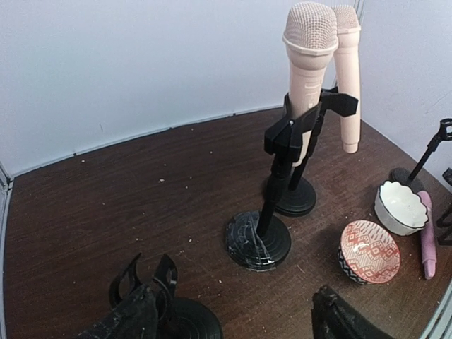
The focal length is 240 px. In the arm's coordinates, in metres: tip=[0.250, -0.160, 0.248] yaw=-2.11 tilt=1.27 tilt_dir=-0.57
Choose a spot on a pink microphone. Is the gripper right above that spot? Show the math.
Pink microphone: at (349, 28)
Spot straight below the gripper: below the image
Gap right in the image ≈ 0.133 m
Gap up in the image ≈ 0.261 m
Image right, in the arm's axes = (cos(yaw), sin(yaw)) = (cos(-2.11), sin(-2.11)) = (-0.513, -0.858)
Image up, in the arm's axes = (-sin(yaw), cos(yaw)) = (0.858, -0.513)
Move = gap right × image right + gap up × image up = 0.133 × (-0.513, -0.858) + 0.261 × (0.858, -0.513) = (0.156, -0.248) m
New position = tip + move = (0.250, -0.160) + (0.156, -0.248) = (0.406, -0.408) m
Length of the move = √(0.156² + (-0.248)²) = 0.293 m
Lined up (within 0.02 m)? 0.293 ≥ 0.02, so no
